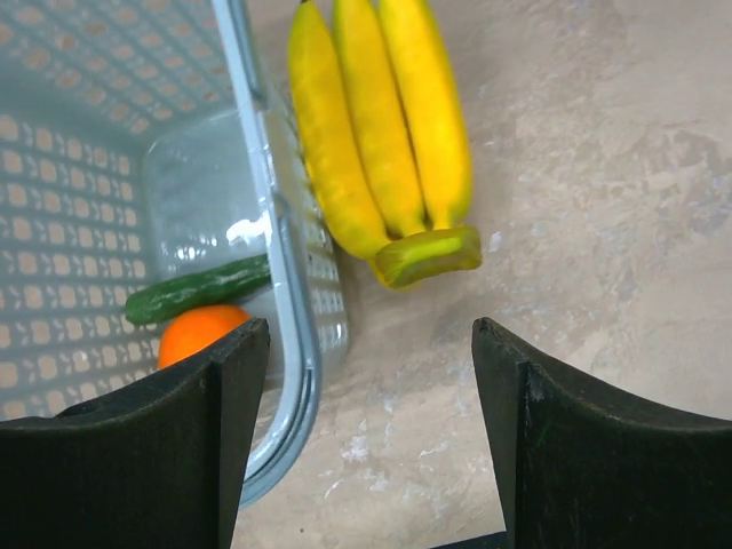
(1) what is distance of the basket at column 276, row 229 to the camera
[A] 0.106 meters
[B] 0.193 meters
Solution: B
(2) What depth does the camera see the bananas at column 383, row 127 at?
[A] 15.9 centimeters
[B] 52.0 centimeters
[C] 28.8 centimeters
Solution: C
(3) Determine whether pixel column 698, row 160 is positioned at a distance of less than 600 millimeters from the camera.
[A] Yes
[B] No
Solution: A
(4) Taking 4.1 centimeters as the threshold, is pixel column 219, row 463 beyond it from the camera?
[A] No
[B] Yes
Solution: B
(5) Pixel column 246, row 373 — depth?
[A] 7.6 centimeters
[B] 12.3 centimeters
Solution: B
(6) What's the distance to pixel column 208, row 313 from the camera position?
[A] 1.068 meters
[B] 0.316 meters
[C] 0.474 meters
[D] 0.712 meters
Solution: B
